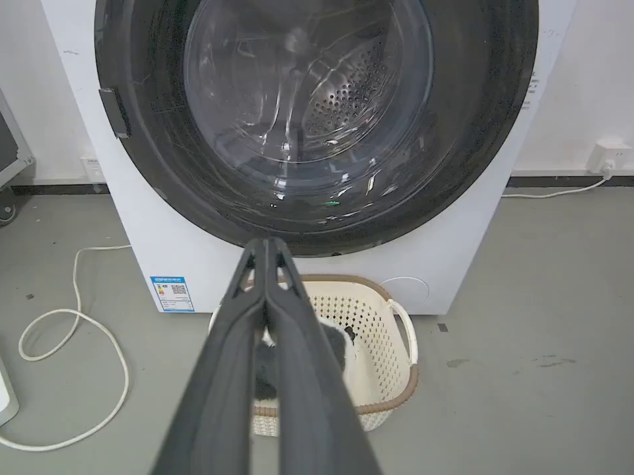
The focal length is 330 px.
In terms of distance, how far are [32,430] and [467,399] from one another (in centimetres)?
76.1

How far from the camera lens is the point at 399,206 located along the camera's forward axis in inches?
17.99

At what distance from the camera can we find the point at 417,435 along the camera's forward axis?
544mm

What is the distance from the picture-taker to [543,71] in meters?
0.403

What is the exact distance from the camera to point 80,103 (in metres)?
0.377

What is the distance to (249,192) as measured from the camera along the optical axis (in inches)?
18.50

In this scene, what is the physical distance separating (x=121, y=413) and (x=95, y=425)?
4.4 centimetres

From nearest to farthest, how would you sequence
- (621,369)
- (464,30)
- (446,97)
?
(464,30) → (446,97) → (621,369)

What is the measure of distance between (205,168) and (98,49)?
183 mm

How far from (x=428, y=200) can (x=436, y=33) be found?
19.8 cm

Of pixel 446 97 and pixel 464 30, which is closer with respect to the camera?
pixel 464 30

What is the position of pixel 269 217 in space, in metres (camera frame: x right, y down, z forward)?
(-0.071, -0.029, 0.466)

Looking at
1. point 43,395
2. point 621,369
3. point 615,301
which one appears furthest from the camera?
point 615,301

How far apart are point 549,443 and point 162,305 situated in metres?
0.723

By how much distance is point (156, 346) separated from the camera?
2.052 feet

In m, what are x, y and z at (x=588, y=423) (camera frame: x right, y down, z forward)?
(0.450, 0.310, 0.573)

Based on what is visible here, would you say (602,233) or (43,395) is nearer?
(43,395)

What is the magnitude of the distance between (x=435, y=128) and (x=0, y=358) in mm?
893

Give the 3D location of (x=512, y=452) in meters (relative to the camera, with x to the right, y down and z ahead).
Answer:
(0.303, 0.337, 0.531)

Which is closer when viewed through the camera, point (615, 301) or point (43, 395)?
point (43, 395)

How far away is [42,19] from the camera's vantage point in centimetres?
71.8

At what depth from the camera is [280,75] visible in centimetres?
41.2

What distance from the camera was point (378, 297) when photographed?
0.578 metres
